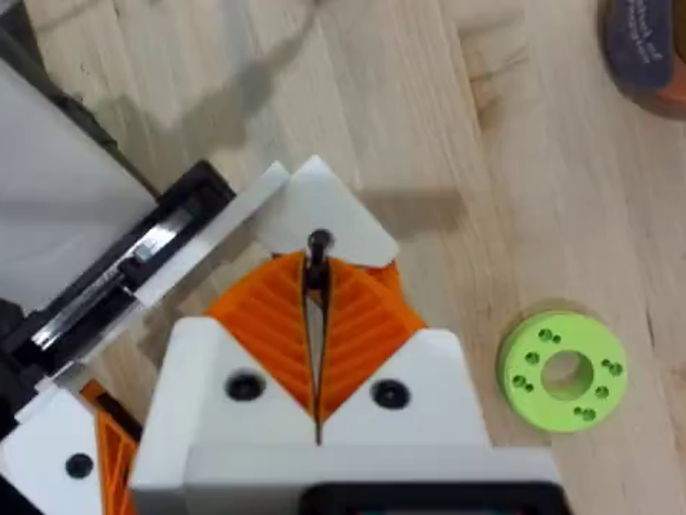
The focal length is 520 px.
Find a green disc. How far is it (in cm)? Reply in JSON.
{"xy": [562, 405], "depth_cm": 38.0}
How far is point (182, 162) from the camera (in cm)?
37.7
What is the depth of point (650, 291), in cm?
39.1
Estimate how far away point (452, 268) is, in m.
0.386
